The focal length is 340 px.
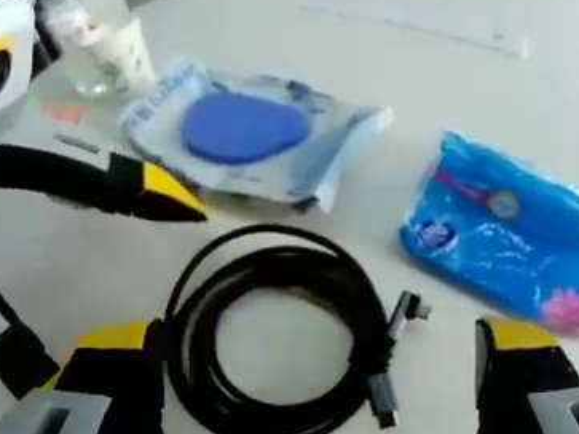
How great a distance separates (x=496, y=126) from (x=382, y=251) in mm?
146

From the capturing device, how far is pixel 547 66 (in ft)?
0.86

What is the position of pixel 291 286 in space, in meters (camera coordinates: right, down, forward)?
(0.001, 0.037, 0.177)

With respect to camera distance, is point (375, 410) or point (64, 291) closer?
point (375, 410)

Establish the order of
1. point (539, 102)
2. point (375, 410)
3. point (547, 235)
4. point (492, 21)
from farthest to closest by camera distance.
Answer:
1. point (492, 21)
2. point (539, 102)
3. point (547, 235)
4. point (375, 410)

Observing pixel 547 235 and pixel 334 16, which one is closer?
pixel 547 235

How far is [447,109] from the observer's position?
0.792 ft

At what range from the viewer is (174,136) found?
0.27 m

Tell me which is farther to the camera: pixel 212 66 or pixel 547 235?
pixel 212 66

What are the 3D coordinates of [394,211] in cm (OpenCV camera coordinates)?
(6.2, -0.3, 19.5)

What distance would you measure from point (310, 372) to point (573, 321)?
0.450 feet

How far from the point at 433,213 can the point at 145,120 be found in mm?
246

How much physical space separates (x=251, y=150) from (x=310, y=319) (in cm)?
12.4

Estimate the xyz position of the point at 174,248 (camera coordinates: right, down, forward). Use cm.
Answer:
(-7.2, 2.1, 20.5)

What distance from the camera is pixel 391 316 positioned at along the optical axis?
145 mm

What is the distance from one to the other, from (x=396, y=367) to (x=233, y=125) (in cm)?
20.3

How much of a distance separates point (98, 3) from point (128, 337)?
2.13m

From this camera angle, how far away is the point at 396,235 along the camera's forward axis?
18.6 cm

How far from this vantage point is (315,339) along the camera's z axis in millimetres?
160

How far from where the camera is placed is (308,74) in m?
0.30

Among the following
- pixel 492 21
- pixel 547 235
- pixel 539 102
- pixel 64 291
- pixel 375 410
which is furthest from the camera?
pixel 492 21

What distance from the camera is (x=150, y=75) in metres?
0.33

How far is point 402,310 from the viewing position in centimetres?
14.3
